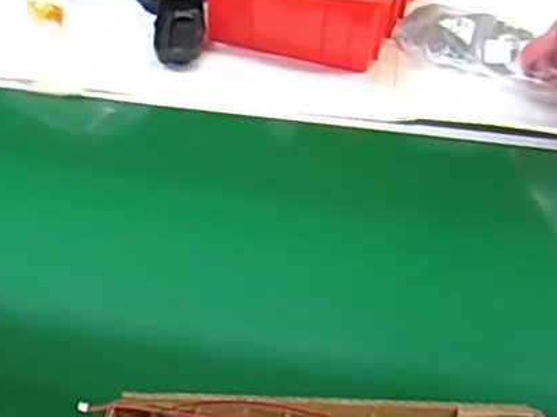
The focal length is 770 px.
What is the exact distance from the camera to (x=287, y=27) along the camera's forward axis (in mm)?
835

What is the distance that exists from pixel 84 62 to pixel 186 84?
10.9cm

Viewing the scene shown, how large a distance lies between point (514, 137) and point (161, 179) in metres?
0.510

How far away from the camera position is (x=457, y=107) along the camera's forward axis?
791 mm

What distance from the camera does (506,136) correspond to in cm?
75.8

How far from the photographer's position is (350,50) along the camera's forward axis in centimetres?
81.7

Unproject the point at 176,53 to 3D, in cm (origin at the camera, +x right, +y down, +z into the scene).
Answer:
(-10.9, -16.4, 81.6)

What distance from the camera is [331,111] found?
786 mm

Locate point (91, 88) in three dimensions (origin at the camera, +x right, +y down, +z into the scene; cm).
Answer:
(-19.4, -12.4, 78.9)

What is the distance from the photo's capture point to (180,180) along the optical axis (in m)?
1.092

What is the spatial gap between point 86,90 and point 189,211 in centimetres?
35.9

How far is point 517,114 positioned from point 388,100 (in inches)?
4.85

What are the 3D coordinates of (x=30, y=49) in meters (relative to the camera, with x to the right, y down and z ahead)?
(-0.264, -0.168, 0.805)

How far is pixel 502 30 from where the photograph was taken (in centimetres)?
88.0

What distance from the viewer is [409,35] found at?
31.25 inches

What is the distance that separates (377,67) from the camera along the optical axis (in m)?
0.837
